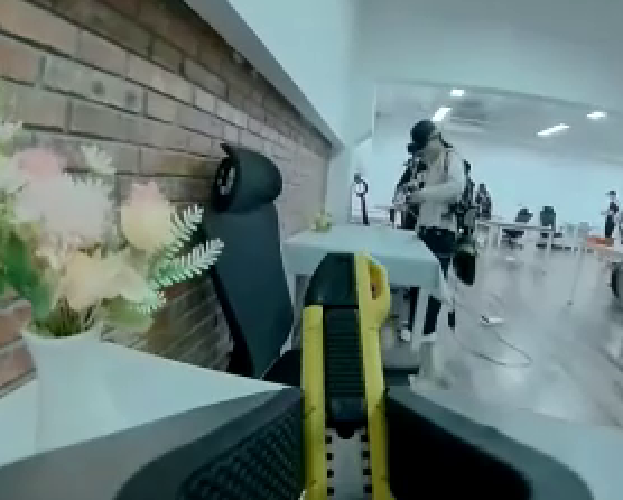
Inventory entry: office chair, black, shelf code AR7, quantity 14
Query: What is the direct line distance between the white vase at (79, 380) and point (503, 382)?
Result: Just about 212.8 cm.
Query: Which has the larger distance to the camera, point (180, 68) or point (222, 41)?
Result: The farther one is point (222, 41).
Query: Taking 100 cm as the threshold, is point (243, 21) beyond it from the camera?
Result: no
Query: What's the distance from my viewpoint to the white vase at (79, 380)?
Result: Maybe 21.8 cm.
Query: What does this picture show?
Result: A black and yellow gripper points into a bright office-like room with a brick wall, white tables, flowers in a vase, a black chair and a person in a dark cap standing by a table.
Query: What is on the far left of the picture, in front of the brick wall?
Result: It is a bunch of pale pink and cream flowers in a white vase.
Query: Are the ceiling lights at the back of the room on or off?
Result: On
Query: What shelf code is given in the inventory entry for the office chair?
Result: AR7
